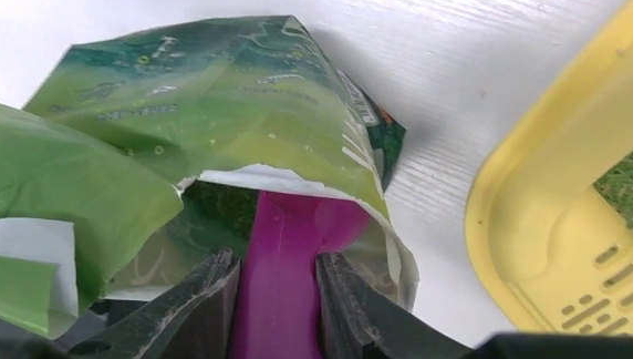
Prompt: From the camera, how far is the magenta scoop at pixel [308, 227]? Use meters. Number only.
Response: 0.147

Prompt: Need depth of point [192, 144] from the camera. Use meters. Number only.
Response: 0.173

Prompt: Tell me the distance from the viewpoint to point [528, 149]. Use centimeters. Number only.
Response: 23.9

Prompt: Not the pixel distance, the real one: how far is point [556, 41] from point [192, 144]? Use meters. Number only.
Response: 0.236

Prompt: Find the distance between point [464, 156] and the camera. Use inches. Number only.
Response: 13.1

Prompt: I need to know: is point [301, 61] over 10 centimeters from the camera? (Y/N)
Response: Y

